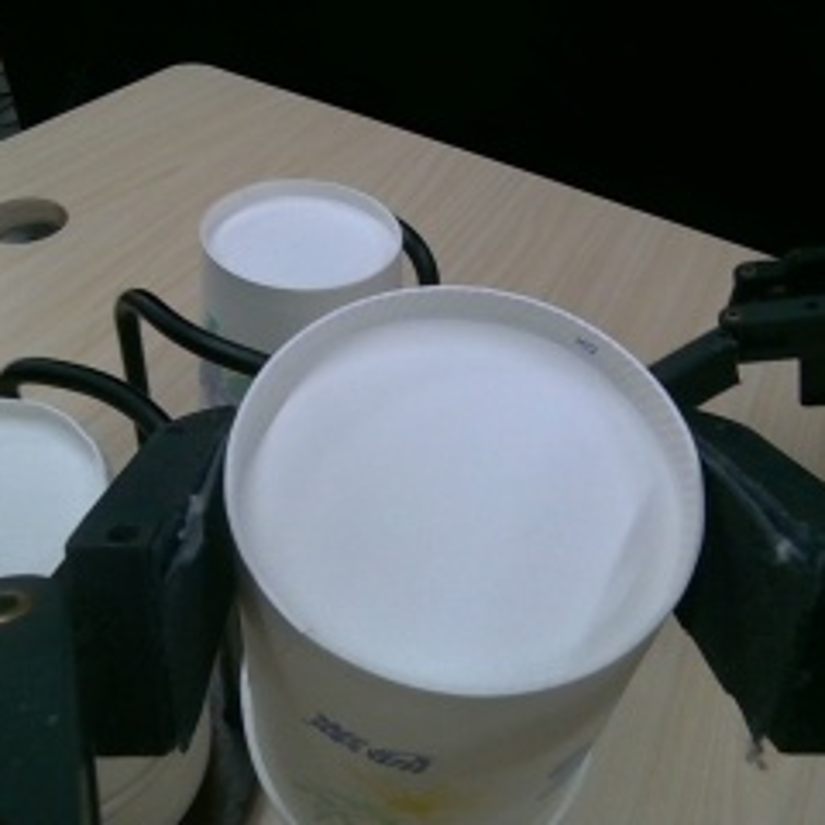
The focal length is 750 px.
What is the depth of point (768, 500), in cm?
7.6
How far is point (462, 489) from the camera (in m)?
0.083
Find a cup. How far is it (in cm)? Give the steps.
Pixel: (462, 486)
Edge pixels: (242, 555), (696, 555)
Span in the image = 696 - 242 = 454 px
True span ~ 4.7 cm
Distance = focal length * true span / span in the image = 750 * 4.7 / 454 = 7.8 cm
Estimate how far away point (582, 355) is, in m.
0.093
